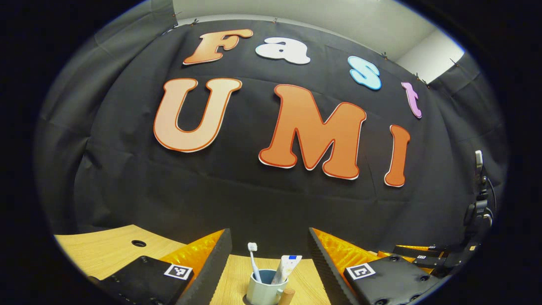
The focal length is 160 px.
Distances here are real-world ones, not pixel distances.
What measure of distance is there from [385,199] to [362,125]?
37.3cm

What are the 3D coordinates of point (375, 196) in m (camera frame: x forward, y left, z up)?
(0.524, -0.430, -0.198)

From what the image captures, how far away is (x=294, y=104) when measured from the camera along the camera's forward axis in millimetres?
510

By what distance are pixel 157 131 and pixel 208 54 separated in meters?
0.419

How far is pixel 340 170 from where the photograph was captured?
507 mm

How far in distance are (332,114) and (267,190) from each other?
14.85 inches

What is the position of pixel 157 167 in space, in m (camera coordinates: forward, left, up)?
(0.437, 0.387, -0.051)

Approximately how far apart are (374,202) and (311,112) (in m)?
0.486

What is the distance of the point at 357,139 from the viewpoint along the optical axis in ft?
1.717

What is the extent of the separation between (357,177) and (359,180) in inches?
0.87

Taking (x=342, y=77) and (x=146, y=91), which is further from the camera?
(x=342, y=77)

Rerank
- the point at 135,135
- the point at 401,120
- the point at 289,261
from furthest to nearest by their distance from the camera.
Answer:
the point at 401,120
the point at 135,135
the point at 289,261

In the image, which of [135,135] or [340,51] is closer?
[135,135]

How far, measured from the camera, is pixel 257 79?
1.686ft

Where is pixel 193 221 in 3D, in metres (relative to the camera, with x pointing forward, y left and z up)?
(0.442, 0.261, -0.261)

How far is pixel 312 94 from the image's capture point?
1.738 ft

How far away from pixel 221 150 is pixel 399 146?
0.735m

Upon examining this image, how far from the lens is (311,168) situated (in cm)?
49.4

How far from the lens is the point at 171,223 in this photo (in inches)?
16.90

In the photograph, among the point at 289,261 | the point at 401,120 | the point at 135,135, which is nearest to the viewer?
the point at 289,261

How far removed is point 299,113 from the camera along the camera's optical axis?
1.662ft

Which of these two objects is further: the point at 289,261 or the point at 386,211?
the point at 386,211

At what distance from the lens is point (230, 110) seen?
0.485m
